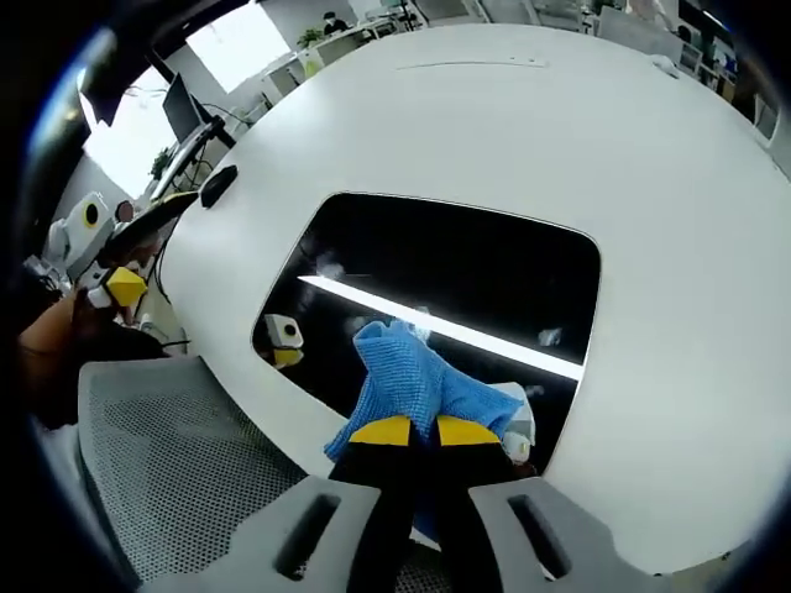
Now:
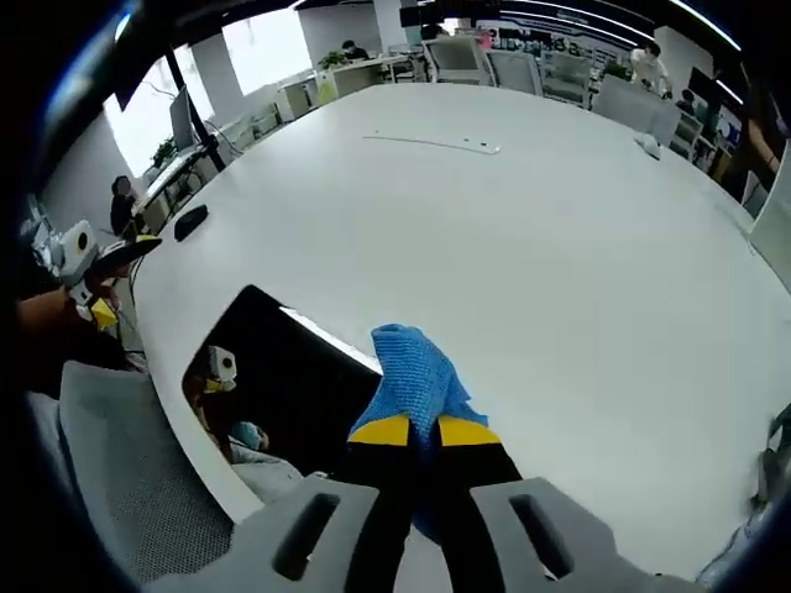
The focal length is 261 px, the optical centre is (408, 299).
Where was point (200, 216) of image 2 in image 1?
[228, 178]
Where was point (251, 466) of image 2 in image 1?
hidden
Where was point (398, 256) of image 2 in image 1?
[513, 137]
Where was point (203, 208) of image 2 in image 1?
[231, 168]
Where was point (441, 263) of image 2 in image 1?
[560, 141]
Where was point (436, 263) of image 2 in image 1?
[555, 141]
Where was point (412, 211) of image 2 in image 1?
[500, 106]
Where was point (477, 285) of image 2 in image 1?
[601, 157]
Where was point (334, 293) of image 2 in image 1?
[460, 175]
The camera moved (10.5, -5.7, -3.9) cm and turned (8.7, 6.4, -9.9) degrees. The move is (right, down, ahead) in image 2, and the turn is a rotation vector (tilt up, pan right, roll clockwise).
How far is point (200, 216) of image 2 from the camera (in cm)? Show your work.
In image 1: (228, 178)
Lens distortion: too large to triangulate
Depth by eye ≈ 41.0 cm
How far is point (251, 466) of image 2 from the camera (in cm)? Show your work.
In image 1: hidden, so can't triangulate
Depth by eye ≈ 15.4 cm
